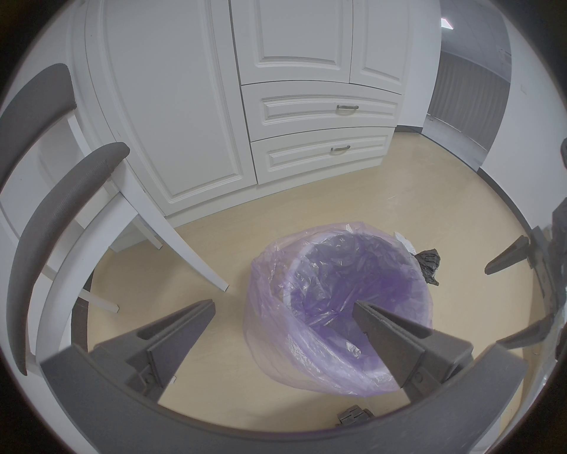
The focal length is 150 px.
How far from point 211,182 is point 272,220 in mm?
274

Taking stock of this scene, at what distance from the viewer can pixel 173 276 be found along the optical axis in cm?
46.3

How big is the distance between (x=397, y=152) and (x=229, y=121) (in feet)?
4.22

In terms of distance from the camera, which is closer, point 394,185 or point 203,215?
point 203,215

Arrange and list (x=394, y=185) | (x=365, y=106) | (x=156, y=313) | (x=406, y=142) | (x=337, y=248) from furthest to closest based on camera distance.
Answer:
(x=406, y=142), (x=394, y=185), (x=365, y=106), (x=156, y=313), (x=337, y=248)

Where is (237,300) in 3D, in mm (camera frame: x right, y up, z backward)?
(-133, -215, -415)

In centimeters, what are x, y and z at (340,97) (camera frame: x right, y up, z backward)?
(21.5, 48.1, -44.1)

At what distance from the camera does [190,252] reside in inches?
10.68

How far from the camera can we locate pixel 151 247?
54.1cm

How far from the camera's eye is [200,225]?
608mm

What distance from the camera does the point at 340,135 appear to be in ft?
1.87

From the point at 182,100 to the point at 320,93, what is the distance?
1.419 feet

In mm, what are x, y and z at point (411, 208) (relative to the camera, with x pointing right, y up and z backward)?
(627, 92, -605)

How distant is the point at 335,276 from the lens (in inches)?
10.98

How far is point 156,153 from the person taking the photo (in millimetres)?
360

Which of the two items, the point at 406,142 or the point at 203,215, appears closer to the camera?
the point at 203,215

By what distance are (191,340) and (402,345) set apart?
10.2 cm

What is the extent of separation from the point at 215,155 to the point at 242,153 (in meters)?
0.09

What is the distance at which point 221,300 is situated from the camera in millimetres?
414

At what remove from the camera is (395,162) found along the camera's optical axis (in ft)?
2.91

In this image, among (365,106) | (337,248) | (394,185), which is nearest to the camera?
(337,248)

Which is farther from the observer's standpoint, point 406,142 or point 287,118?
point 406,142

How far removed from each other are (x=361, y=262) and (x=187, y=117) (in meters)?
0.57
